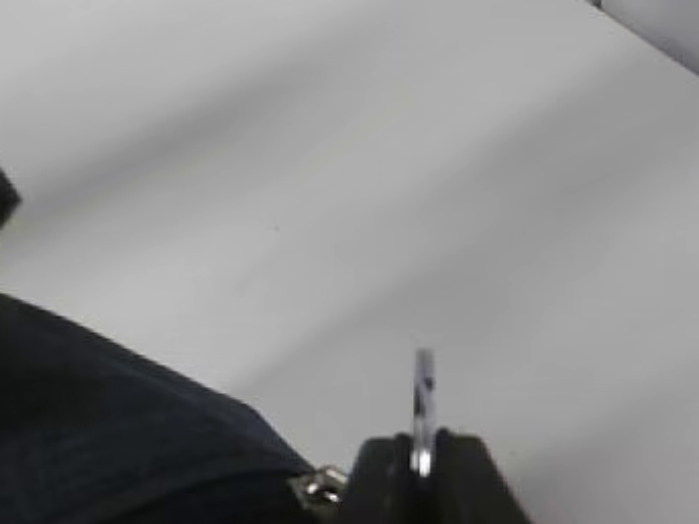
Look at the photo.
What's the depth of the spot at pixel column 587, row 27 in this frame, in metres? A rough figure will do. Reply in plain English.

That's 0.41 meters.

I want to know how far the spot at pixel column 414, row 270 is from the camera. Report lengths in metres. A rough figure will do. Reply in plain English.

Close to 0.35 meters.

What's the as-the-crow-flies distance from the spot at pixel column 414, row 270 to the spot at pixel column 632, row 49, in metres? A rough figure will do. Reply in plain English.

0.13 meters or so.

what is distance of the spot at pixel column 490, row 60 to the camera
Report lengths in metres. A rough figure will do. Reply in plain English.

0.41 meters from the camera.

